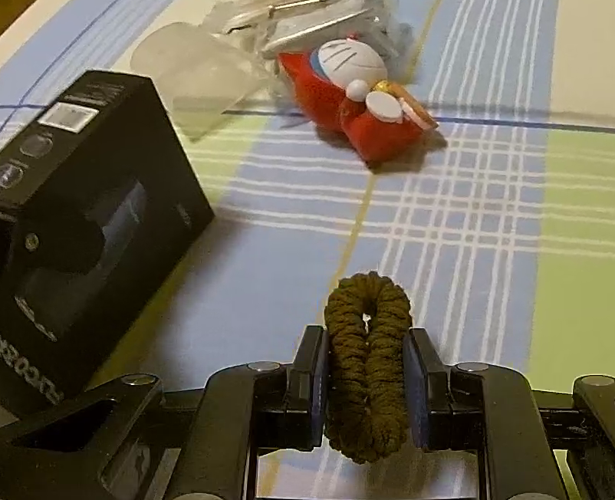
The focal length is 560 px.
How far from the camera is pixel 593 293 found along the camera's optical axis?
192 millimetres

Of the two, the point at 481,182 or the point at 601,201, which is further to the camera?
the point at 481,182

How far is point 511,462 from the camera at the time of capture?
6.7 centimetres

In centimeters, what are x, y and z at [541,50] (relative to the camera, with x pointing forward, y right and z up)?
(28.0, 12.6, 10.7)

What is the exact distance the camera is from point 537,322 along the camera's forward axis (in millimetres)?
192

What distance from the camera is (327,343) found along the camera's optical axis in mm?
130

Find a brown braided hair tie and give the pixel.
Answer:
[366,364]

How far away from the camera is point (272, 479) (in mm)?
181

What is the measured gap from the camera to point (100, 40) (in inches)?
16.30

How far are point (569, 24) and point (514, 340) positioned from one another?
205 mm

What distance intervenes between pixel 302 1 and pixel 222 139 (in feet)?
0.327

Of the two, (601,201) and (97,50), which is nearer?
(601,201)

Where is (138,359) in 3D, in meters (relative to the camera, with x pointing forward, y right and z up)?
(0.225, -0.069, -0.045)

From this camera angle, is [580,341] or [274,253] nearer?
[580,341]

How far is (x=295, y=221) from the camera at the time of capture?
25.1cm

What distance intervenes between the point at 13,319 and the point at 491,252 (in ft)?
0.573

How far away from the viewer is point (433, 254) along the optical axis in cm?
22.2

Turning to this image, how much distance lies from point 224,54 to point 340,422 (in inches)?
9.84
